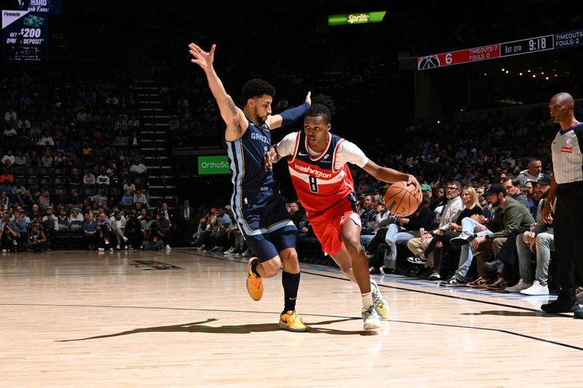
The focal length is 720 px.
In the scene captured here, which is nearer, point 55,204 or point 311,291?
point 311,291

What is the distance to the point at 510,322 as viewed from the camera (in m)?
5.38

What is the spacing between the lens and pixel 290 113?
5477mm

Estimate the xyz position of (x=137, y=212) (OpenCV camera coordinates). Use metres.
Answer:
(-3.95, 0.47, 18.55)

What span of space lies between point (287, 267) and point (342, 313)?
3.58 ft

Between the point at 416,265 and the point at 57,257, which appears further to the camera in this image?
the point at 57,257

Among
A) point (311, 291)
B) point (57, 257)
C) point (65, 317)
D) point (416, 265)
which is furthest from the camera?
point (57, 257)

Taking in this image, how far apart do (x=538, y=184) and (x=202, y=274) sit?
514 cm

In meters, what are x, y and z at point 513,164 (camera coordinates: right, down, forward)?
(5.07, -0.67, 16.50)

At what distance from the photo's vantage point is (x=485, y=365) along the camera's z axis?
147 inches

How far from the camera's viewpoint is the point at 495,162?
1689cm

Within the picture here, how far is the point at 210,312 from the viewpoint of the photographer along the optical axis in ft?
20.2

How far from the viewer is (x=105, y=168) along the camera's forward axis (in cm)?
2052

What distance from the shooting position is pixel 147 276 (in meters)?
10.1

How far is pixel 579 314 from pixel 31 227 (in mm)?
14511

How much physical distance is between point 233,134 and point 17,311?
2734mm

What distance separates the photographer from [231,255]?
1559cm

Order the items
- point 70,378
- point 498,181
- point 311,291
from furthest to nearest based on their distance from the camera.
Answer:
point 498,181, point 311,291, point 70,378

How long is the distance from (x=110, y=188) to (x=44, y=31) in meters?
5.92

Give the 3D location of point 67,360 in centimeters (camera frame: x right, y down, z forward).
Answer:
(-122, 91, 394)

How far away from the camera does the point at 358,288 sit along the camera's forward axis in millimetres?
8039

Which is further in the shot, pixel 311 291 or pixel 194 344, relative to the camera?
pixel 311 291

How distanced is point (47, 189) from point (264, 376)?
57.8ft
